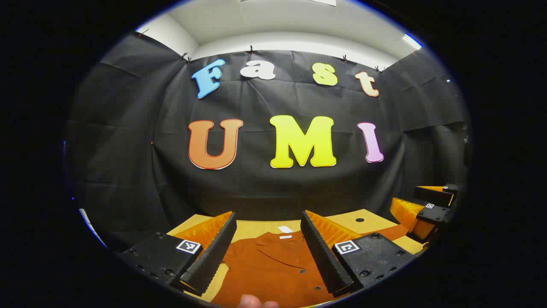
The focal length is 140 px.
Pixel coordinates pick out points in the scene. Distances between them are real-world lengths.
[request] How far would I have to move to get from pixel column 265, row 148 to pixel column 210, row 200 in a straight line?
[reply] 17.2 in
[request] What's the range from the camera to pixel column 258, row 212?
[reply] 26.0 in
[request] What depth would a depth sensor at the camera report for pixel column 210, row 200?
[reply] 26.0 in
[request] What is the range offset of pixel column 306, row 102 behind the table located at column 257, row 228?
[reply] 3.9 in
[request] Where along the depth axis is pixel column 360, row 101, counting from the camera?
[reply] 27.1 in
